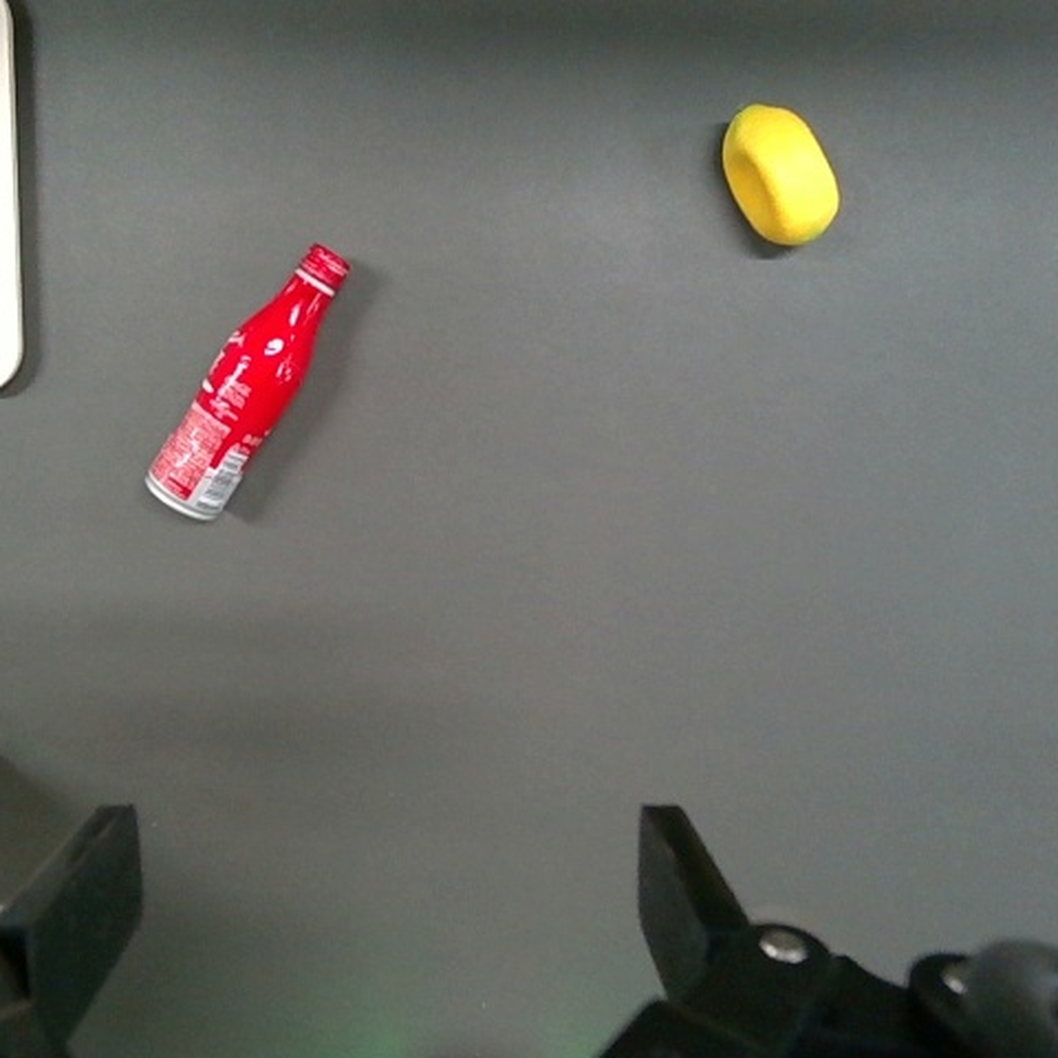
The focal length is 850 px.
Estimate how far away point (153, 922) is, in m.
0.641
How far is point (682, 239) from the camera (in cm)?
53.4
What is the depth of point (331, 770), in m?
0.610
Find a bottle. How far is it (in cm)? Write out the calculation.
Location: (258, 369)
Edge pixels: (176, 507), (331, 251)
Size in pixels = sqrt((331 - 176)**2 + (507 - 251)**2) = 299 px
True size ~ 18.7 cm
Distance from the camera = focal length * true size / size in pixels = 850 * 18.7 / 299 = 53.2 cm
